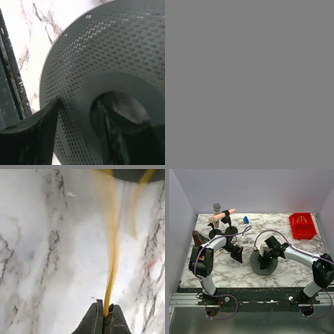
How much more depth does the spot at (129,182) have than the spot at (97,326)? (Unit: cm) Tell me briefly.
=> About 9.6 cm further away.
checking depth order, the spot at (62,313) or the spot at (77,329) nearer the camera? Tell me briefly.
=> The spot at (77,329) is the nearer one.
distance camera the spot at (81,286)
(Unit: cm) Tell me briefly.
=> I'd say 20.8 cm.
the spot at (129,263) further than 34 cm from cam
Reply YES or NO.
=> NO.
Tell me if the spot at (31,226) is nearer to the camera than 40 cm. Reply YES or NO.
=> YES.
